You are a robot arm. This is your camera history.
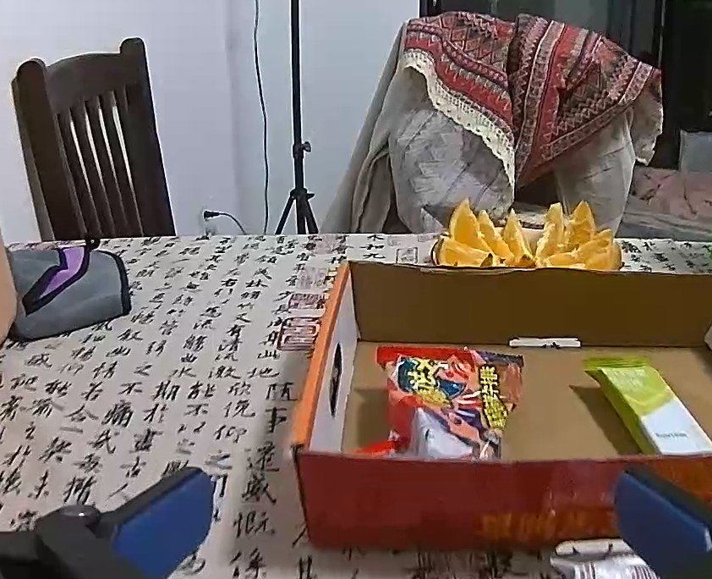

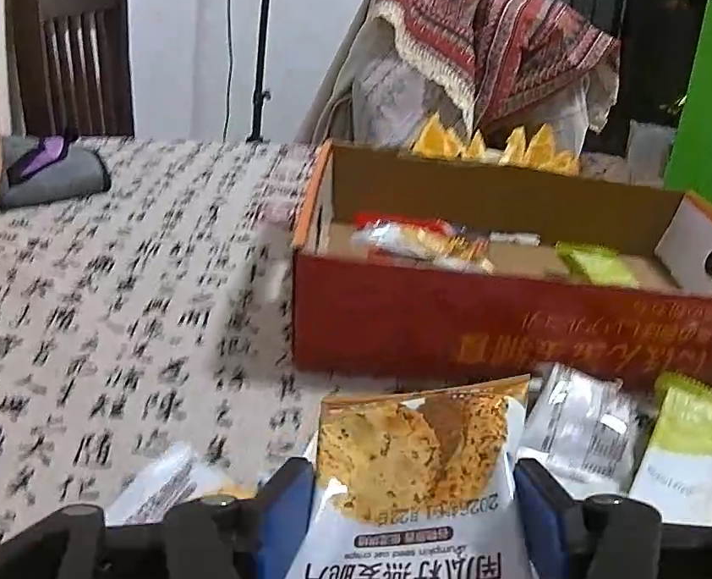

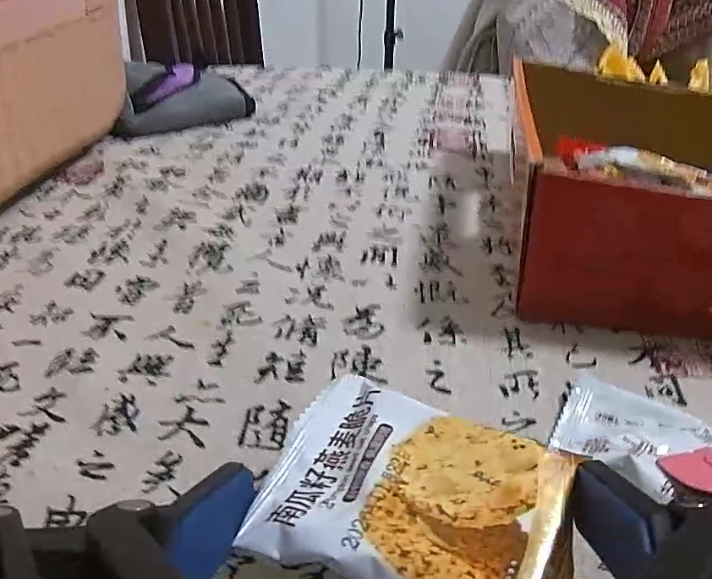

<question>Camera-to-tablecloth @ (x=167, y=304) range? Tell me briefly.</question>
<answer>The tablecloth @ (x=167, y=304) is at a depth of 28.0 cm.</answer>
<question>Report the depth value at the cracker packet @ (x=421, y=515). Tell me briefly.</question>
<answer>The depth of the cracker packet @ (x=421, y=515) is 12.5 cm.</answer>
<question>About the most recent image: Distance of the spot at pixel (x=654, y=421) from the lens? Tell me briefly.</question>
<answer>The depth of the spot at pixel (x=654, y=421) is 19.8 cm.</answer>
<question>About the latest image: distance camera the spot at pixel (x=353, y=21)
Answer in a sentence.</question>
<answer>The distance between the camera and the spot at pixel (x=353, y=21) comes out to 172.8 cm.</answer>
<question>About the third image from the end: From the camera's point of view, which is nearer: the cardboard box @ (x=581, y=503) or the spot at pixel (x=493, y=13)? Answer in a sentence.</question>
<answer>When the cardboard box @ (x=581, y=503) and the spot at pixel (x=493, y=13) are compared by distance to the camera, the closer is the cardboard box @ (x=581, y=503).</answer>
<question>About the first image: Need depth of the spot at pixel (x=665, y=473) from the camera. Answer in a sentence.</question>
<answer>Measured from the camera, the spot at pixel (x=665, y=473) is 27.0 cm away.</answer>
